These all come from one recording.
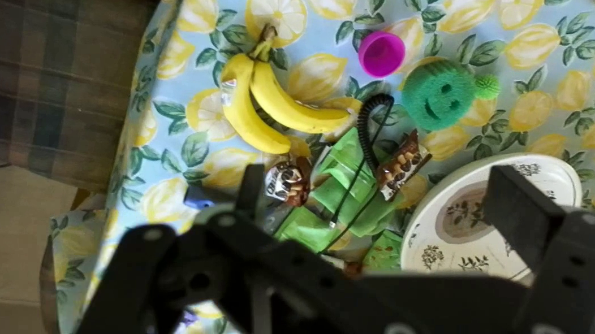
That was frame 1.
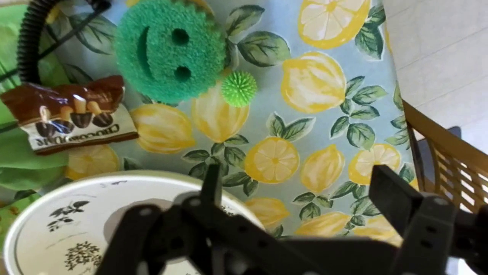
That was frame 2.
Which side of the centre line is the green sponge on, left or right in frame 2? left
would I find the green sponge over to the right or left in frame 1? right
